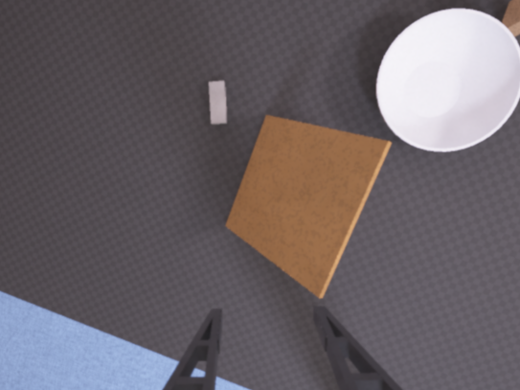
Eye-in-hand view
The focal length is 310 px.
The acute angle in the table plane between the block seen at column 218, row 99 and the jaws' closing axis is 89°.
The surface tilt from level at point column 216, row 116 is 0°.
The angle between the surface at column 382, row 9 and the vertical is 90°.
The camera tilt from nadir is 7°.
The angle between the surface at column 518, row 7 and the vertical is 0°.
